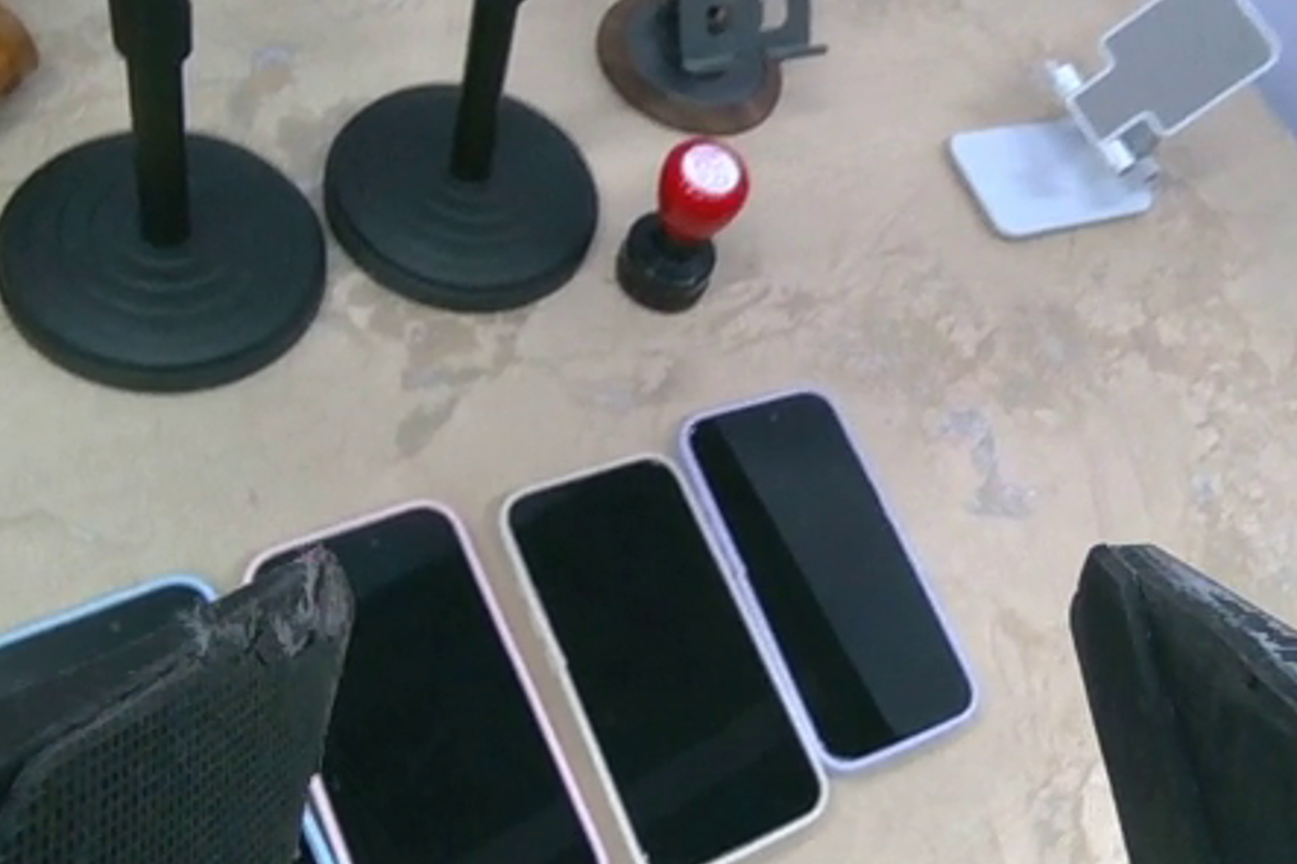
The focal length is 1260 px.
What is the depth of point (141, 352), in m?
0.436
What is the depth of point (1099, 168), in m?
0.683
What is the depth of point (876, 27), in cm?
69.0
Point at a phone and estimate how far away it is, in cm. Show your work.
Location: (668, 672)
Opposite edges: (583, 475), (745, 854)
Apparent size = sqrt((745 - 583)^2 + (854 - 475)^2) = 412 px
Actual size: about 14.7 cm
Distance from the camera = focal length * actual size / apparent size = 1260 * 14.7 / 412 = 45.0 cm
